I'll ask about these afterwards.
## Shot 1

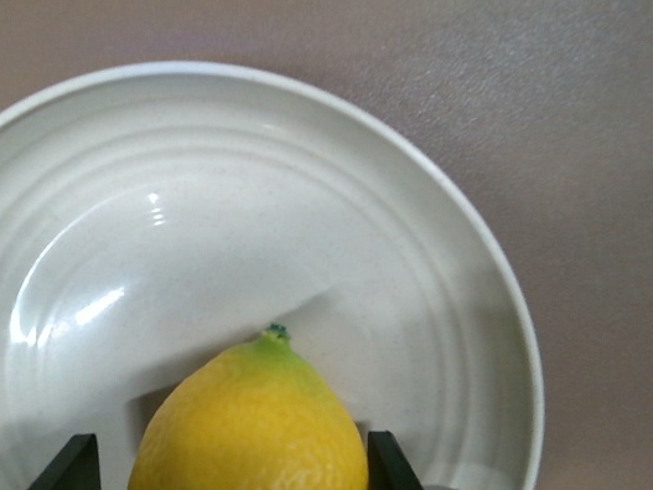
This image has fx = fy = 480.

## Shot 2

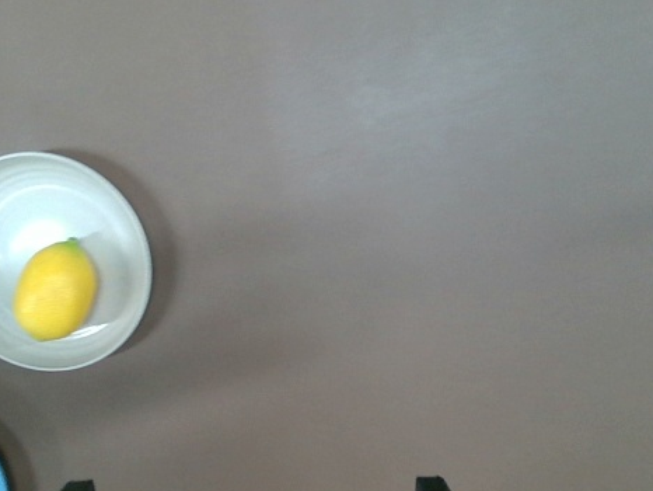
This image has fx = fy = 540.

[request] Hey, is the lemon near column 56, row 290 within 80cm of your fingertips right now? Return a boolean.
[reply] True
